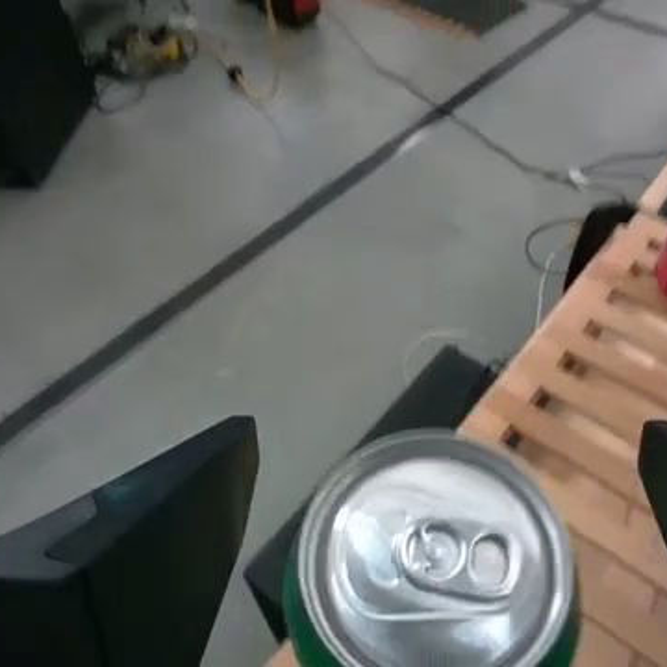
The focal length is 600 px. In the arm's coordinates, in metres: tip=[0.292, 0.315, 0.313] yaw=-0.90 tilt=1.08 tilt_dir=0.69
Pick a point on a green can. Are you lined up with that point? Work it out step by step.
Green can: at (434, 554)
Where the gripper would land if lowered vertically: (449, 498)
Gap right in the picture ≈ -0.004 m
Gap up in the picture ≈ -0.013 m
Picture right, in the arm's axes = (cos(yaw), sin(yaw)) = (cos(-0.90), sin(-0.90)) = (0.622, -0.783)
Picture up, in the arm's axes = (-sin(yaw), cos(yaw)) = (0.783, 0.622)
Move = gap right × picture right + gap up × picture up = -0.004 × (0.622, -0.783) + (-0.013) × (0.783, 0.622) = (-0.013, -0.005) m
Target = tip + move = (0.292, 0.315) + (-0.013, -0.005) = (0.279, 0.310) m
Length of the move = √((-0.013)² + (-0.005)²) = 0.014 m
Lined up (within 0.02 m)? 0.014 < 0.02, so yes
